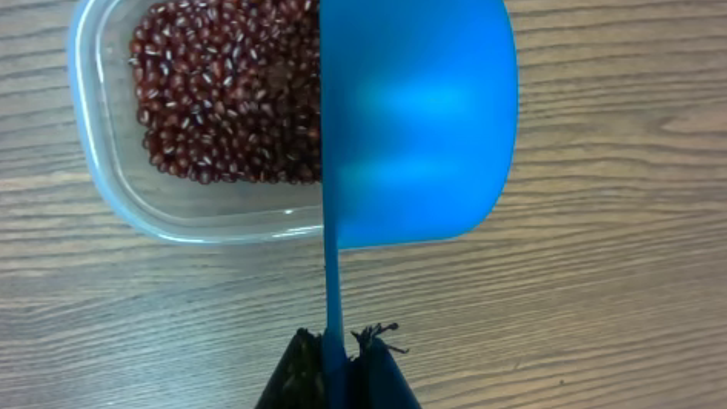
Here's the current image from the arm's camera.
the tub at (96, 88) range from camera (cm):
18.1
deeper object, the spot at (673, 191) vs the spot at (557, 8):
spot at (673, 191)
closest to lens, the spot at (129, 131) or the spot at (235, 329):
spot at (129, 131)
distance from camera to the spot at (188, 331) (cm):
29.6
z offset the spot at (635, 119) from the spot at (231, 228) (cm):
11.6
